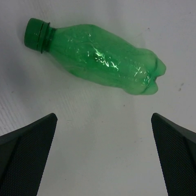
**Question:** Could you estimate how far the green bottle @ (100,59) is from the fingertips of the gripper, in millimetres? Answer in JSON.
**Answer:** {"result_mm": 68}

